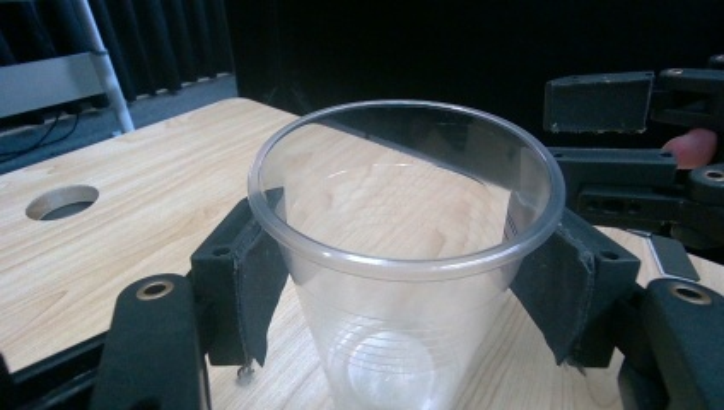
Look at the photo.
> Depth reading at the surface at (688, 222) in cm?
10.0
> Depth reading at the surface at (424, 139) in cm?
10.1
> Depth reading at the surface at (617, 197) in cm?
10.6
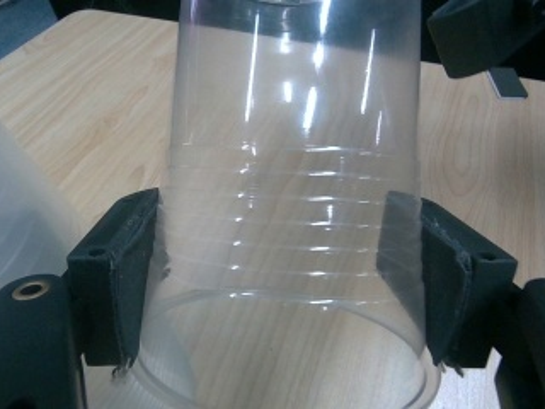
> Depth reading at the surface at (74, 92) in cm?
34.5
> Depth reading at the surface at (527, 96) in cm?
33.6
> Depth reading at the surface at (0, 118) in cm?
32.1
